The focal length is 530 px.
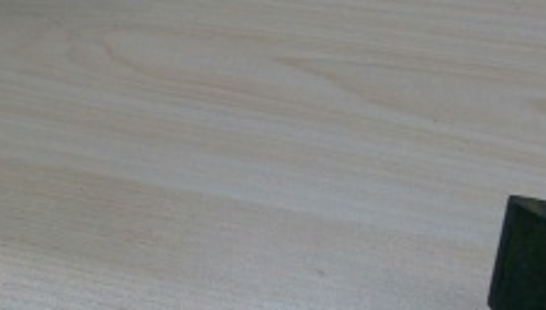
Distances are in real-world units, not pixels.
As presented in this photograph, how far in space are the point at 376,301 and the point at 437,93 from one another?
0.113 meters

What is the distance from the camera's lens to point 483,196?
0.208 m

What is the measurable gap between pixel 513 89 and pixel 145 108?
0.536 feet

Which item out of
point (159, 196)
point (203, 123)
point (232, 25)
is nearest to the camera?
point (159, 196)

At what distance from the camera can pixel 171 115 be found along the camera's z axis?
0.224 meters

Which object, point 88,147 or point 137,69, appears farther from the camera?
point 137,69

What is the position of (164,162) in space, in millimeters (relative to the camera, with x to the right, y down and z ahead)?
(-43, 3, 204)

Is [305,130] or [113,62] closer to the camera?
[305,130]

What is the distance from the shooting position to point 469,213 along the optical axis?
20.1cm

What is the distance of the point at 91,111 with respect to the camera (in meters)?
0.222

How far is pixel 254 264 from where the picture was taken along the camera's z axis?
17.6 cm

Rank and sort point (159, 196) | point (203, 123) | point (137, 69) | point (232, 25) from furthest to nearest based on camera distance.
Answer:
point (232, 25), point (137, 69), point (203, 123), point (159, 196)

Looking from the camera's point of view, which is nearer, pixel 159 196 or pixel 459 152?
pixel 159 196

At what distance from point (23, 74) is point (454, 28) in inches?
8.47

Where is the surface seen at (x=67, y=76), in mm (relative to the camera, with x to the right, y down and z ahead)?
(-96, -36, 236)

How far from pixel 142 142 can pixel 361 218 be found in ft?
0.295

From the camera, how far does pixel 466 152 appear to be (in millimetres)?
223

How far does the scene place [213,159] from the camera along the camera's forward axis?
207 millimetres

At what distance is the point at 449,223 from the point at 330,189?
4.2 cm

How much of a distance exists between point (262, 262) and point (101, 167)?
0.073 meters

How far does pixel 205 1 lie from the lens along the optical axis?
291mm

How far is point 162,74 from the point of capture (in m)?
0.243

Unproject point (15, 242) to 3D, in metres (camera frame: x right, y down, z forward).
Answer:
(-0.089, 0.030, 0.171)
